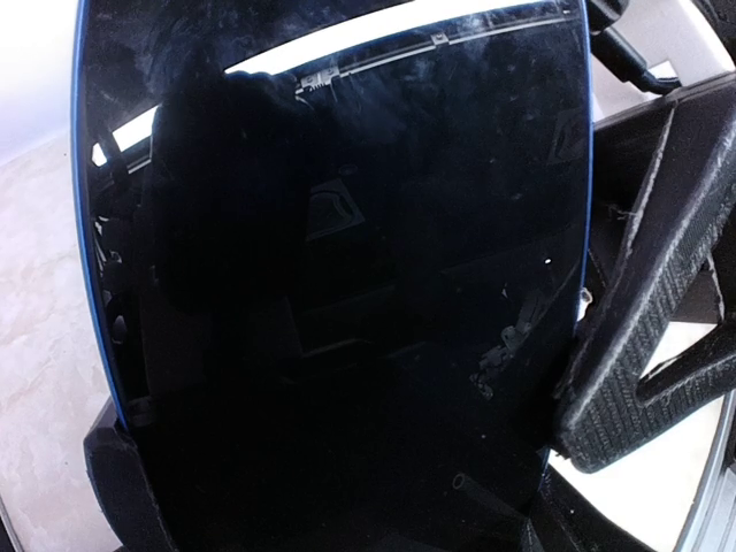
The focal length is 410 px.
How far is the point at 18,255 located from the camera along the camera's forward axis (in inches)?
10.38

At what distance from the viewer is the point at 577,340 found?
0.207 feet

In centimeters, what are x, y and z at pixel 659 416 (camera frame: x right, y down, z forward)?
(5.6, 2.7, 6.1)

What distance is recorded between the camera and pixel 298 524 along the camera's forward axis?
0.200 ft

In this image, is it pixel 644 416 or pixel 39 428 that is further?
pixel 39 428

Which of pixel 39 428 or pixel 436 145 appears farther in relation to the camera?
pixel 39 428

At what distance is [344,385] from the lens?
2.19 inches

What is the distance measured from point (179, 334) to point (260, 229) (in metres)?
0.017

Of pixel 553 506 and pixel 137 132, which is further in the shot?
pixel 553 506

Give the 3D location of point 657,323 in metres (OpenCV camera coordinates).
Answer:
(0.048, 0.008, 0.056)

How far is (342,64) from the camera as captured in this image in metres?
0.045

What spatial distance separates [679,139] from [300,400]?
83 mm

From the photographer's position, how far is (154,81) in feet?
0.133

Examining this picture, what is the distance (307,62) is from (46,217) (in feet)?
1.277

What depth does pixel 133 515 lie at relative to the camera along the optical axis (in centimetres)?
5.4

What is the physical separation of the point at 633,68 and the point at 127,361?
0.132 meters

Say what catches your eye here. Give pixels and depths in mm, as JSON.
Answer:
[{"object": "black screen", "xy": [335, 289], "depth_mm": 52}]

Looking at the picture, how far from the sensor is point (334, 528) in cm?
6.2
